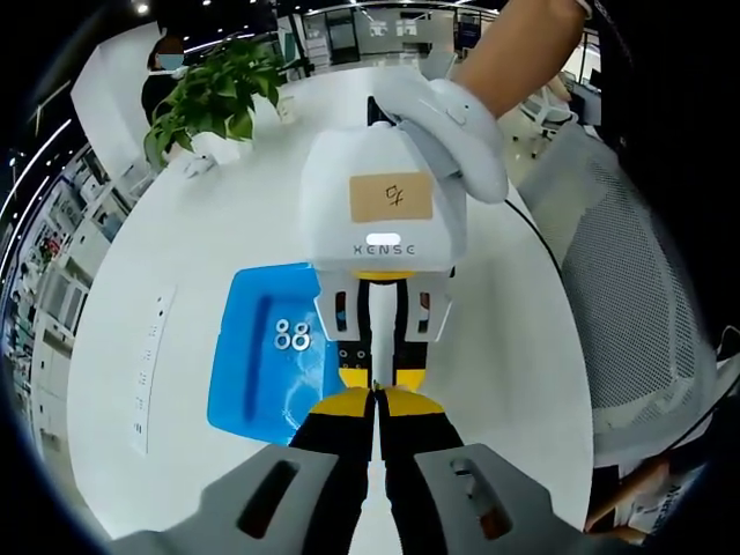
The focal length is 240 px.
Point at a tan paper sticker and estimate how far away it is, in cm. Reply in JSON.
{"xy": [384, 197], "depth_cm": 7.4}
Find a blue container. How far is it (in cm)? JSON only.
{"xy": [266, 387], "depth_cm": 21.7}
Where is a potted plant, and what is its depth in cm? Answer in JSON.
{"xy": [212, 101], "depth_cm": 33.0}
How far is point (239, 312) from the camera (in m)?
0.231
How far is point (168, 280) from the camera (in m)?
0.319
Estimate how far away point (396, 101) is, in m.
0.070
